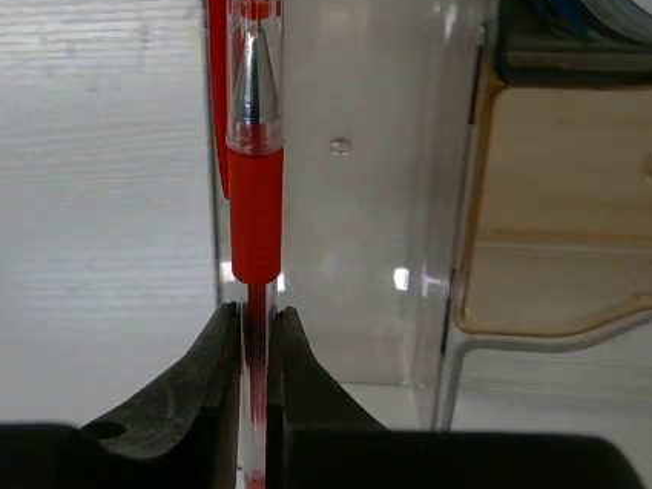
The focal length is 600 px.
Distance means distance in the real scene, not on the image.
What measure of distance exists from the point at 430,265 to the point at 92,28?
16.5 centimetres

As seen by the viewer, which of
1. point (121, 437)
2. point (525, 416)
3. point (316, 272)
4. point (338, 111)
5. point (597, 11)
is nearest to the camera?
point (121, 437)

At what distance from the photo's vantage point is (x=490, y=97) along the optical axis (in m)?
0.167

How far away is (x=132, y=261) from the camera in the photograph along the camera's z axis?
0.262 m

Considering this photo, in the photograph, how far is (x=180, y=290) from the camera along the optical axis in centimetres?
26.7

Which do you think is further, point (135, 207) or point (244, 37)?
point (135, 207)

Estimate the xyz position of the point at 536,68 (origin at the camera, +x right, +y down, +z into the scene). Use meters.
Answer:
(0.056, -0.047, 0.164)

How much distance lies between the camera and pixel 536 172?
0.240 m

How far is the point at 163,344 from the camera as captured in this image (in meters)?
0.279

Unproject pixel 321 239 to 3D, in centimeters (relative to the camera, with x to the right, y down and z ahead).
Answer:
(-0.2, -0.2, 25.4)

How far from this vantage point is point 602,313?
20.5 cm

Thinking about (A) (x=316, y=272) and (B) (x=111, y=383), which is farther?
(B) (x=111, y=383)

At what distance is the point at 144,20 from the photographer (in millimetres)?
222

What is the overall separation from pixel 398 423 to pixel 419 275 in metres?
0.080

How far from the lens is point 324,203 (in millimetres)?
248

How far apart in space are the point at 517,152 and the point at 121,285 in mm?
177

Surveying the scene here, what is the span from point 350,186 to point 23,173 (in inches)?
5.47
